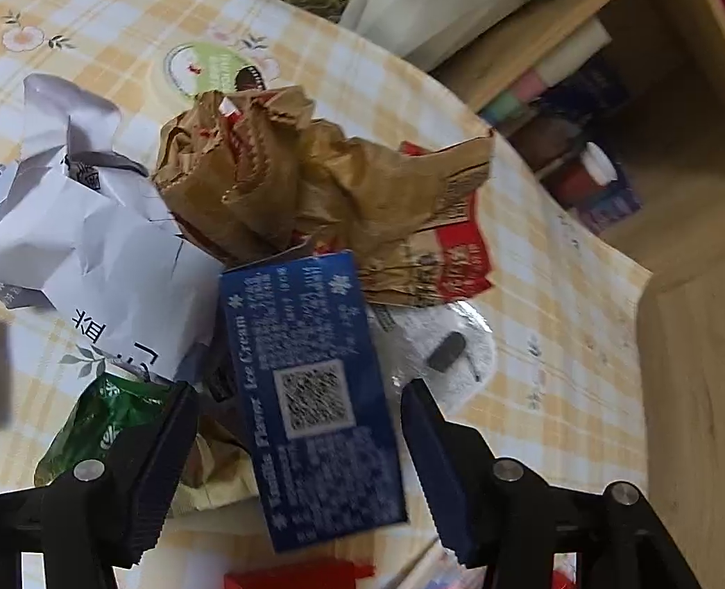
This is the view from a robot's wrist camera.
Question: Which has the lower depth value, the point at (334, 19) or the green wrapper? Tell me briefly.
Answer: The green wrapper is nearer the lens.

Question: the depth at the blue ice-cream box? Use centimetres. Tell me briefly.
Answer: Somewhere near 11.3 centimeters.

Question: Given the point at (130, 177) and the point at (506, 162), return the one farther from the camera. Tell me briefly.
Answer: the point at (506, 162)

